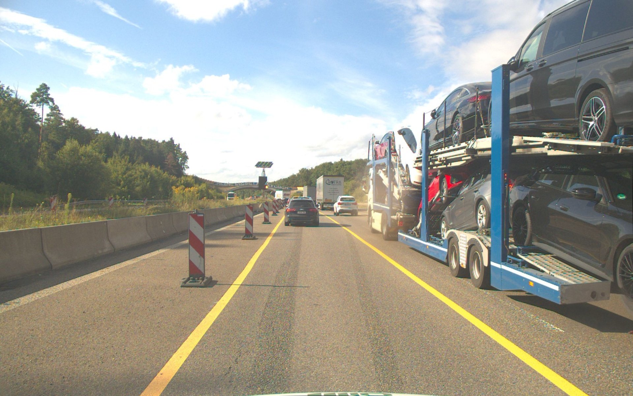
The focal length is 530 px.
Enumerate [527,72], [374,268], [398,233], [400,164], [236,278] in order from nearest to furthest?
[527,72]
[236,278]
[374,268]
[400,164]
[398,233]

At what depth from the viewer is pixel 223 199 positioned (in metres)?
40.5

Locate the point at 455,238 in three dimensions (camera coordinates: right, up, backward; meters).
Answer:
(2.69, -0.84, -10.66)

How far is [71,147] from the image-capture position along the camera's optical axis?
209 feet

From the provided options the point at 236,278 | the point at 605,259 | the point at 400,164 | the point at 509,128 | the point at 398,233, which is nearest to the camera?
the point at 605,259

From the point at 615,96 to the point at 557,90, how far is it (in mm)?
1838

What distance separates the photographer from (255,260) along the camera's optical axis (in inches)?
510

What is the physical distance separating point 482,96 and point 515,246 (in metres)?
3.81

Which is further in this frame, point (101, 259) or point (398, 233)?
point (398, 233)

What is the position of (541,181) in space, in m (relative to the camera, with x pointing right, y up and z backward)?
(3.34, 0.20, -8.07)

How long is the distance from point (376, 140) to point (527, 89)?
46.6ft

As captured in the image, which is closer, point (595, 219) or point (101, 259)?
point (595, 219)

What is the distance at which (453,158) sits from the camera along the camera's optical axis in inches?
448

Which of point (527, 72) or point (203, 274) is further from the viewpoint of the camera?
point (203, 274)

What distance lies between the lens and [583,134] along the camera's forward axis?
286 inches

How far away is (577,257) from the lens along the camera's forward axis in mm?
6935

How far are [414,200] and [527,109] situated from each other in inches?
387

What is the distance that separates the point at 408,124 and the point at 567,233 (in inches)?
477

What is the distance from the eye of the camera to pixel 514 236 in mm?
7823

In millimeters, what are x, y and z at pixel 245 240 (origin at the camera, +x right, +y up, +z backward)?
(-2713, -1544, -18872)

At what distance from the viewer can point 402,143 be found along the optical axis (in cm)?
1818

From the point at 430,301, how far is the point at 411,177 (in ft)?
31.1

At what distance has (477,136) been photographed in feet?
35.6
